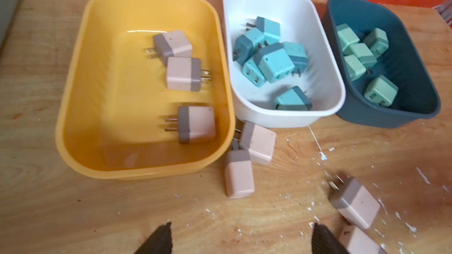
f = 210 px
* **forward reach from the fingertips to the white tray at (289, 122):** 181 mm
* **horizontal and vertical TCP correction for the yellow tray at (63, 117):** left by 160 mm, up by 3 mm
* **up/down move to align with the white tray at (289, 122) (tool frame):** down by 42 mm
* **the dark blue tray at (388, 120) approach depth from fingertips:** 215 mm
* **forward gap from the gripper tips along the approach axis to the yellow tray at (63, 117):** 105 mm
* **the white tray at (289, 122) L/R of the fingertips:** right
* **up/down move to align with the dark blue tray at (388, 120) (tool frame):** down by 59 mm
